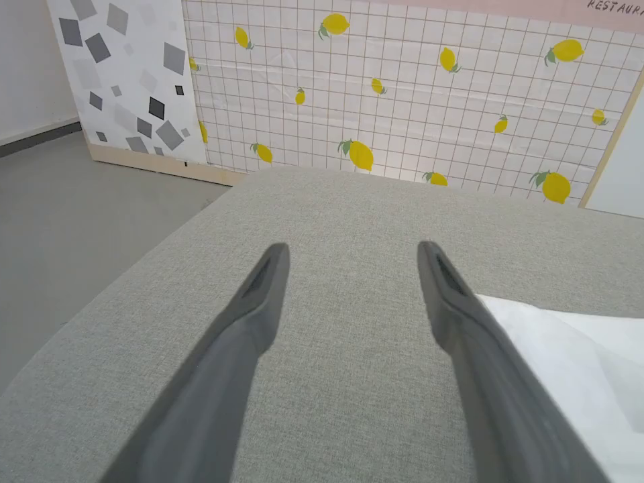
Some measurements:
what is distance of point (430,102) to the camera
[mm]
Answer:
Roughly 900 millimetres.
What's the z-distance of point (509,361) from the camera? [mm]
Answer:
About 66 millimetres from the camera.
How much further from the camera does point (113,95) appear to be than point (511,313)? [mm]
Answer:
Roughly 923 millimetres farther from the camera.
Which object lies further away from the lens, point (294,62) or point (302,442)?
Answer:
Point (294,62) is more distant.
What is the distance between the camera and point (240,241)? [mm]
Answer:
That's 392 millimetres.
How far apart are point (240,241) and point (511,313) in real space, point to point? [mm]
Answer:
I'd say 292 millimetres.
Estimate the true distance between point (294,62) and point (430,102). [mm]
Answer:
415 millimetres or so.
